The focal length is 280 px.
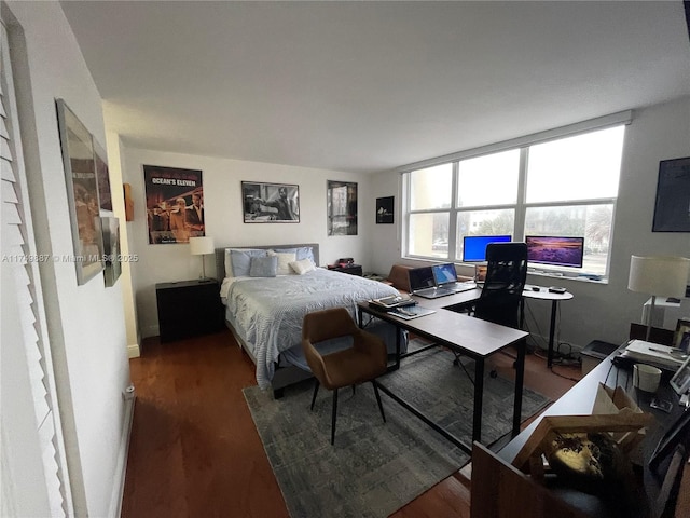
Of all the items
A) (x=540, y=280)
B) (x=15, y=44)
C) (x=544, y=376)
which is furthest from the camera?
(x=540, y=280)

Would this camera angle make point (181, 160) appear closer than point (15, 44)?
No

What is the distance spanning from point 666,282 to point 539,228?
1666 mm

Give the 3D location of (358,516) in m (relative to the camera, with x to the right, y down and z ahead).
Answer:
(0.07, 1.28, 1.40)

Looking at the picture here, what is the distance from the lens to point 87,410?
3.67ft

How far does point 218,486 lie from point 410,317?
4.98 ft

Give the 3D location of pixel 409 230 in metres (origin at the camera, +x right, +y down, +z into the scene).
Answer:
(1.17, -0.52, 5.13)

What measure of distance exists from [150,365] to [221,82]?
2799 mm

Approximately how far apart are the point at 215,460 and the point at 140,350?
2171 mm

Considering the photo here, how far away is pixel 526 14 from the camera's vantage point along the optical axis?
4.60 feet

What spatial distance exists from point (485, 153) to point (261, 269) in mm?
3365

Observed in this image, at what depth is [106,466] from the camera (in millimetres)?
1314

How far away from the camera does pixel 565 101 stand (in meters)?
2.38

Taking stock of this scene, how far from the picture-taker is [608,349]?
2312 millimetres

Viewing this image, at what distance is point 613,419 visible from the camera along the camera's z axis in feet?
2.41

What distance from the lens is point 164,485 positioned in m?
1.58

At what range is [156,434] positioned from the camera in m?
1.96

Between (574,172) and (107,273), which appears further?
(574,172)

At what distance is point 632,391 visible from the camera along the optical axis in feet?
3.96

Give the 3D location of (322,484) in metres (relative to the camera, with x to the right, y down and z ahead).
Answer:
(-0.12, 1.25, 1.57)

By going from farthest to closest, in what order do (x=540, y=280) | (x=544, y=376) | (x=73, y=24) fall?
(x=540, y=280), (x=544, y=376), (x=73, y=24)

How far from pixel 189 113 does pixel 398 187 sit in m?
3.48

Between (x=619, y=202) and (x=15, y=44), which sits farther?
(x=619, y=202)
